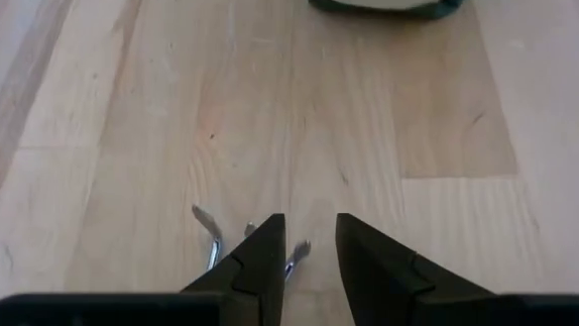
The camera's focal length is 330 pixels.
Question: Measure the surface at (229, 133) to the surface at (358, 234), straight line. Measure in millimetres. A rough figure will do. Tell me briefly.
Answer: Straight line: 91 mm.

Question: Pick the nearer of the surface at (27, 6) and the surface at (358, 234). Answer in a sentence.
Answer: Pretty sure it's the surface at (358, 234).

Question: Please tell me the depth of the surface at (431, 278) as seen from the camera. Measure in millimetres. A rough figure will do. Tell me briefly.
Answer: Looks like 63 mm.

